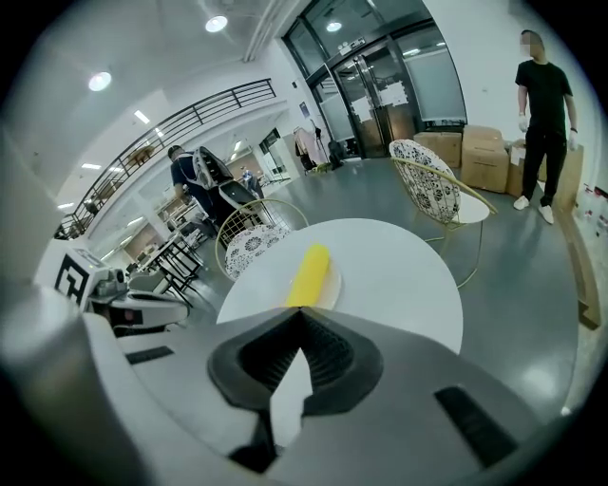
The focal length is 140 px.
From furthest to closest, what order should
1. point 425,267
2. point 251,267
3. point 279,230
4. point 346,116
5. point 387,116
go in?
point 346,116
point 387,116
point 279,230
point 251,267
point 425,267

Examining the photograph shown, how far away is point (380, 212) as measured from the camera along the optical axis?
5.314 feet

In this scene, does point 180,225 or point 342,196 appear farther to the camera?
point 180,225

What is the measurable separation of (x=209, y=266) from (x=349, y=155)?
4390 millimetres

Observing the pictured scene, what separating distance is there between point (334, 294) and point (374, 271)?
0.088 metres

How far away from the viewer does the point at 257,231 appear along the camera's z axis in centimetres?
87.0

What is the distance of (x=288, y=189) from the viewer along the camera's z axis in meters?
4.027

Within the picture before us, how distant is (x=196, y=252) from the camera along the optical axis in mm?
2970

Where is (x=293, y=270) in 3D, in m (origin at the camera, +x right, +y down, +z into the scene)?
(-0.024, 0.075, 0.350)

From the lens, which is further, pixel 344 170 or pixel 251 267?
pixel 344 170

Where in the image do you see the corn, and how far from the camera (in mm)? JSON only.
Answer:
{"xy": [309, 276], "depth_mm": 257}

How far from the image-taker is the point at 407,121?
201.6 cm

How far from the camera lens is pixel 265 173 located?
17.255 ft

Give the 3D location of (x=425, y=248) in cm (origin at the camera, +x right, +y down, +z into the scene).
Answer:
(23.6, 1.7, 22.9)

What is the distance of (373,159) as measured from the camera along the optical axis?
10.253ft

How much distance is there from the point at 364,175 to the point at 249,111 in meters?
3.892

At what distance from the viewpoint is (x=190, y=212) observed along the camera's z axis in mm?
3524

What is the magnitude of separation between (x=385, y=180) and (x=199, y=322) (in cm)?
333.0

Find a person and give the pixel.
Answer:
(541, 124)
